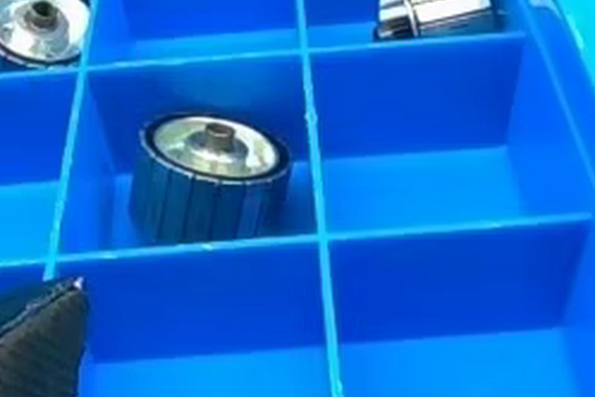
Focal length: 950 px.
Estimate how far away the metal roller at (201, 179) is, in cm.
21.2
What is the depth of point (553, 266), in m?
0.191
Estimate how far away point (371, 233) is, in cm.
18.2
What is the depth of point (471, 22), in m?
0.242
